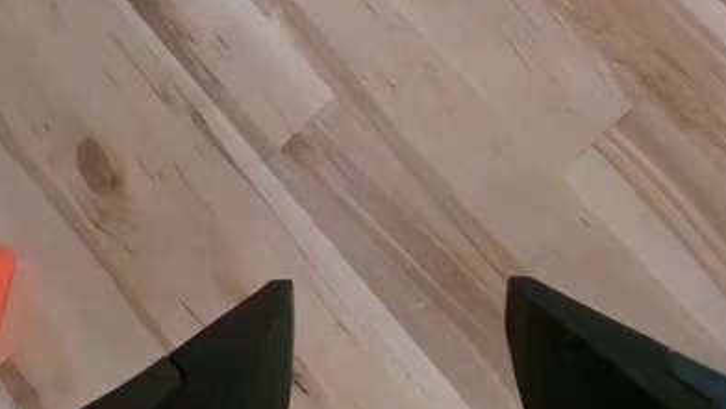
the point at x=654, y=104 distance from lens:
0.234m
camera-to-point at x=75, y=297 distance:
0.289m
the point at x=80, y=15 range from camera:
0.294m
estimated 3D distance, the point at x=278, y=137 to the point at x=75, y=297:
0.129m
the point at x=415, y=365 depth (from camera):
0.252m
